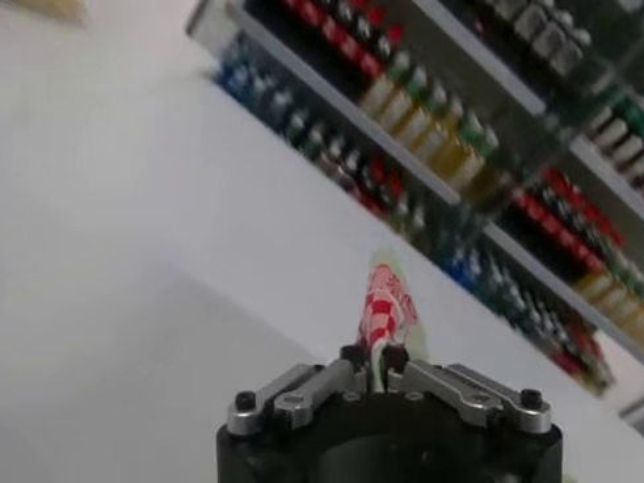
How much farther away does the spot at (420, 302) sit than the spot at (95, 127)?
153 millimeters farther.
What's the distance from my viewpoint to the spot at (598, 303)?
It's roughly 1427 millimeters from the lens.
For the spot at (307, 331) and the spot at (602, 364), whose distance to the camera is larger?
The spot at (602, 364) is further away.
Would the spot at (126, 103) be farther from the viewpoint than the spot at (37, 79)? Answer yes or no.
yes
